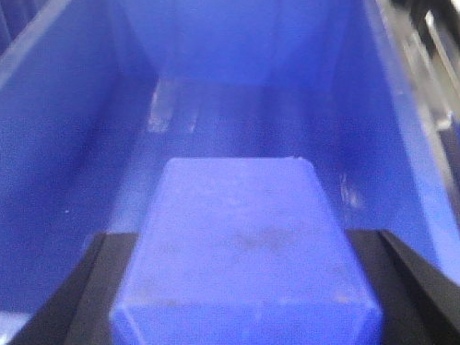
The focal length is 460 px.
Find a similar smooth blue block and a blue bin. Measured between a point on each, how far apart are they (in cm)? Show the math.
Similar smooth blue block: pixel (244, 279), depth ≈ 7.1 cm
Blue bin: pixel (146, 65), depth ≈ 65.4 cm
Gap in the image plane ≈ 18.5 cm
Depth gap = 65.4 − 7.1 = 58.3 cm
Straight-line distance = √(gap in the image plane² + depth gap²) = √(18.5² + 58.3²) = 61.2 cm
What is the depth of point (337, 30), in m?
0.598
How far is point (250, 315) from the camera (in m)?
0.065
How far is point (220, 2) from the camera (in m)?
0.587
